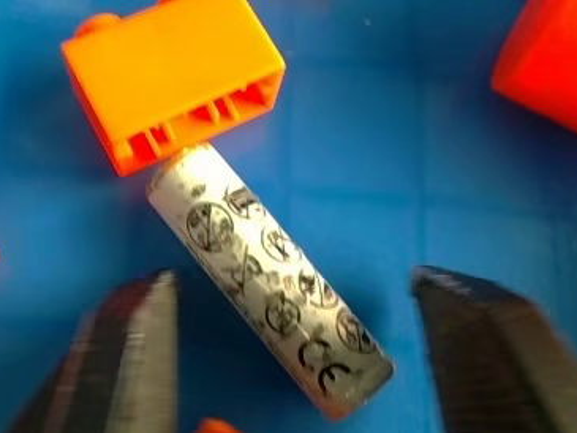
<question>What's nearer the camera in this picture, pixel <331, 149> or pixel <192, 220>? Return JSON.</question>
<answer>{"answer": "pixel <192, 220>"}</answer>
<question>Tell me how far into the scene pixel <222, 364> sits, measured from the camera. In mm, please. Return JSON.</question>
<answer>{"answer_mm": 108}</answer>
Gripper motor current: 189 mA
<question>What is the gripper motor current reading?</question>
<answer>The gripper motor current is 189 mA.</answer>
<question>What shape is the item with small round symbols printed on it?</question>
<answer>It is a long, thin cylinder.</answer>
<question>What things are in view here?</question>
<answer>battery, orange toy brick, red object, small orange piece, gripper fingers, blue surface</answer>
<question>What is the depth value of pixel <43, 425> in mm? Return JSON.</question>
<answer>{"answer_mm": 66}</answer>
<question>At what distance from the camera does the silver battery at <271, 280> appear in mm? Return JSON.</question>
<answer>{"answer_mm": 101}</answer>
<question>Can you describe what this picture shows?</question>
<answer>A silver battery with black printed symbols lies on a blue surface next to an orange toy brick, with blurry gripper fingers at the lower left and right and part of a red object in the top right corner.</answer>
